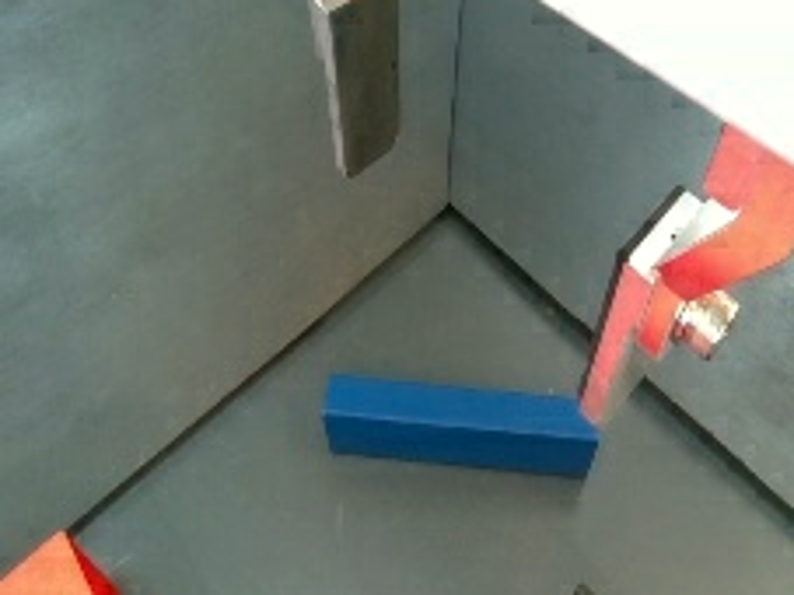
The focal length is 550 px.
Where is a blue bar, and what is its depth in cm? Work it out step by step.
Location: (362, 414)
Endpoints: (323, 412), (594, 439)
Size in the image = √((594 − 323)² + (439 − 412)²) = 272 px
Physical size ≈ 14.6 cm
Depth = focal length × physical size / size in the image = 550 × 14.6 / 272 = 29.5 cm
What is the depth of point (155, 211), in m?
0.306
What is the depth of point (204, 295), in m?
0.323
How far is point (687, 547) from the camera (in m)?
0.296
